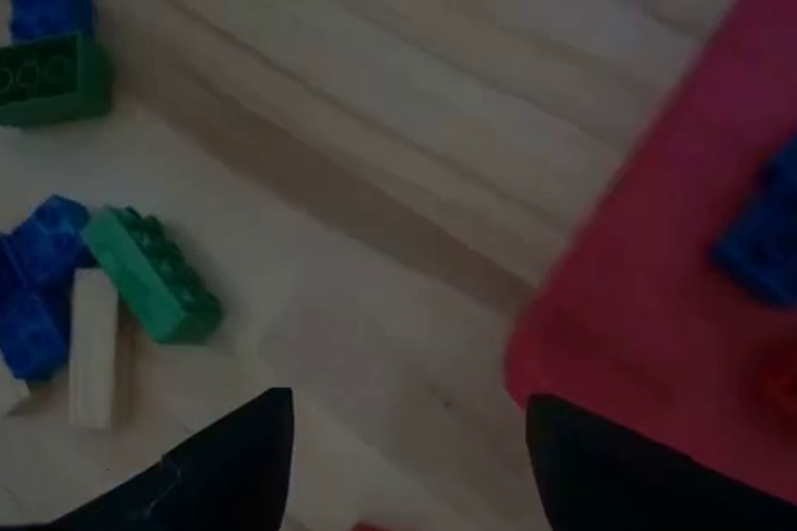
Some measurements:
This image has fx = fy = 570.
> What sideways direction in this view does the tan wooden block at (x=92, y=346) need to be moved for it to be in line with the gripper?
right
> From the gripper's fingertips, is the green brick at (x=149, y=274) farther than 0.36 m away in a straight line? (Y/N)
N
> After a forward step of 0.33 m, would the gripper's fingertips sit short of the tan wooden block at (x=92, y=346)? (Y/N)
N
